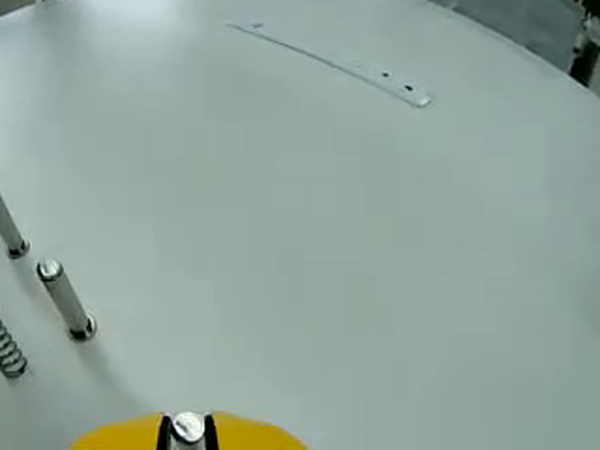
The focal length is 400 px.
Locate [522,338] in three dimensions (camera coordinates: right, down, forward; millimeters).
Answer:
(156, 72, 232)

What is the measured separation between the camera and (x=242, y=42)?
1.533ft

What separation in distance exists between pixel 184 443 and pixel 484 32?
937 mm

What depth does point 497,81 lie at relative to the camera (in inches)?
21.09

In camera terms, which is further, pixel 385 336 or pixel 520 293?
pixel 520 293

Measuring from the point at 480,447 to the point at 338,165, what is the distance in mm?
226

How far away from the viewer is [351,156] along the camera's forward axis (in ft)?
1.068

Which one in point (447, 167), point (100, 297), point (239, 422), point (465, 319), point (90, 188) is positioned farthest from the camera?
point (447, 167)

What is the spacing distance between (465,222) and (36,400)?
0.311 m

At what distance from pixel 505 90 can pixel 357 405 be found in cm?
52.0

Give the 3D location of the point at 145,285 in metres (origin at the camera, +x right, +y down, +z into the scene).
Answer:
(-0.087, 0.035, 0.211)

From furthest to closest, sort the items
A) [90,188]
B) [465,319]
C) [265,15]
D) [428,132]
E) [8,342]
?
[265,15] > [428,132] > [90,188] > [465,319] > [8,342]

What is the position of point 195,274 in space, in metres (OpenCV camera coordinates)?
(-0.060, 0.029, 0.223)

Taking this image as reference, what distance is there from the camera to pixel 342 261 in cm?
24.9

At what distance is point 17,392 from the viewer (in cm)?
15.0

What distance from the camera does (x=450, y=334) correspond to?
0.226 metres

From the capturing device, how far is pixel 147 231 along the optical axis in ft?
0.779

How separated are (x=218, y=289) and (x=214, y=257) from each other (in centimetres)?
2.3

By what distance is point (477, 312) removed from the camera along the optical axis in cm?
24.0

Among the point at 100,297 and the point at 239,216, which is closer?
the point at 100,297

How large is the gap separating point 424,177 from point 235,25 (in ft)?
1.173

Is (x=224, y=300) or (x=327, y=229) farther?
(x=327, y=229)

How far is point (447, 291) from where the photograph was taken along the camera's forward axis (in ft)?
0.811
